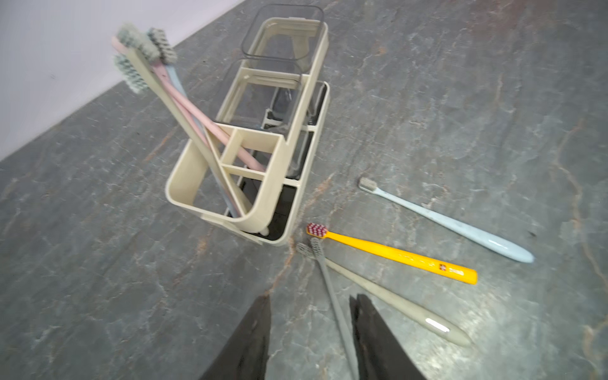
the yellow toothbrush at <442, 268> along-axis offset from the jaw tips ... 10 cm
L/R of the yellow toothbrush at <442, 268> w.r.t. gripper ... right
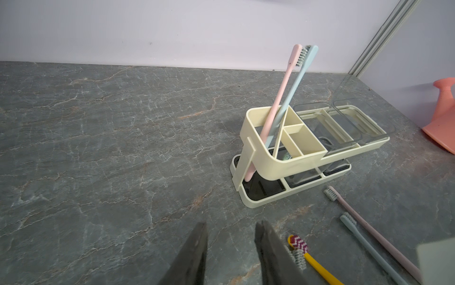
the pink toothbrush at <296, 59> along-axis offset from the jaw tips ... 14 cm
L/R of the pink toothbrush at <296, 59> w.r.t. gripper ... right
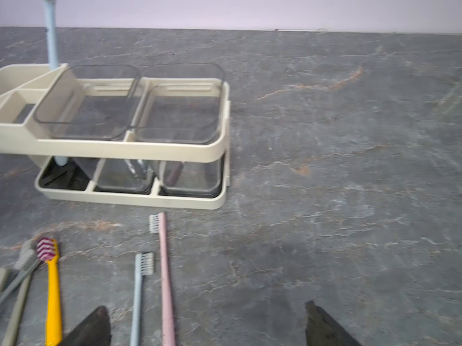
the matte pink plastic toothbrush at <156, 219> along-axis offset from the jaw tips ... 15 cm
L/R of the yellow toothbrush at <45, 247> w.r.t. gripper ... left
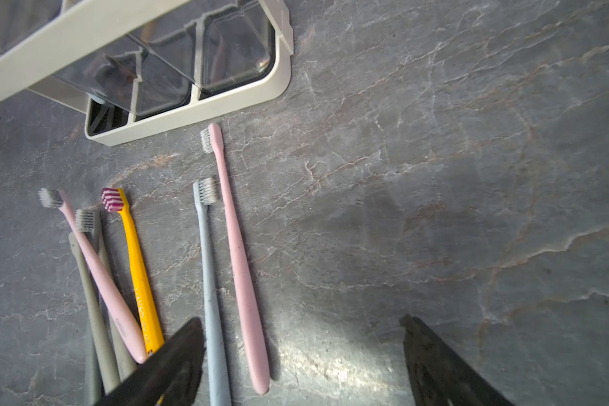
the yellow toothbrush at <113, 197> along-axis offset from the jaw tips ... 13 cm
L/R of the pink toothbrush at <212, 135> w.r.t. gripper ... left
